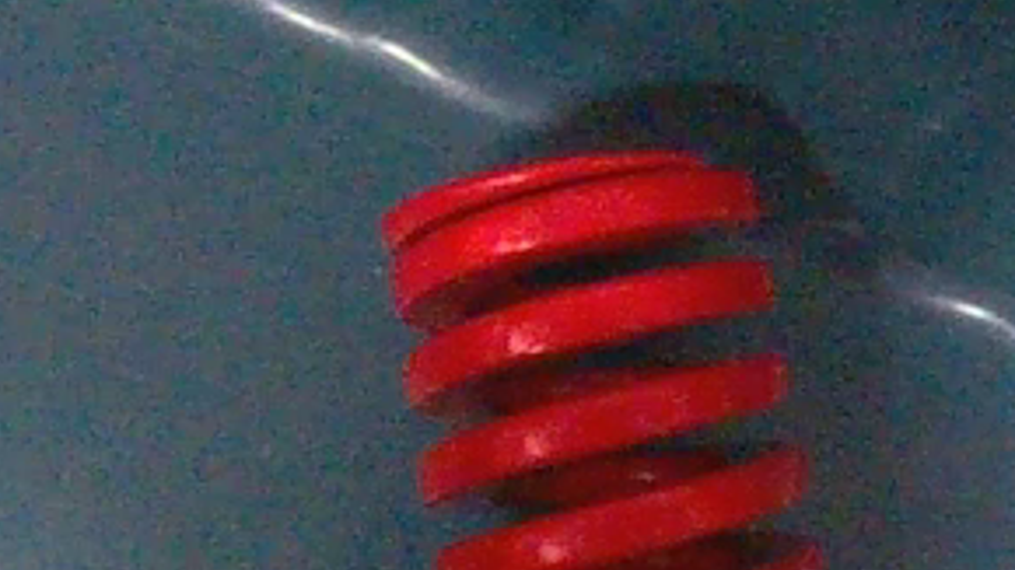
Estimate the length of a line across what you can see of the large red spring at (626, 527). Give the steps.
Actual span ≈ 2.5 cm
Opposite edges: (442, 555), (792, 502)
Span in pixels = √((792 - 442)² + (555 - 502)²) = 354 px
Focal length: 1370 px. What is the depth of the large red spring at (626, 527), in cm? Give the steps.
Depth = focal length · actual span / span in pixels = 1370 · 2.5 / 354 = 9.7 cm
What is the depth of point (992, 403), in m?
0.127
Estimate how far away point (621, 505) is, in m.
0.092
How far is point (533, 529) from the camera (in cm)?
9.3
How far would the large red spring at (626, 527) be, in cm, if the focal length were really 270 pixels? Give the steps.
Depth = focal length · actual span / span in pixels = 270 · 2.5 / 354 = 1.9 cm
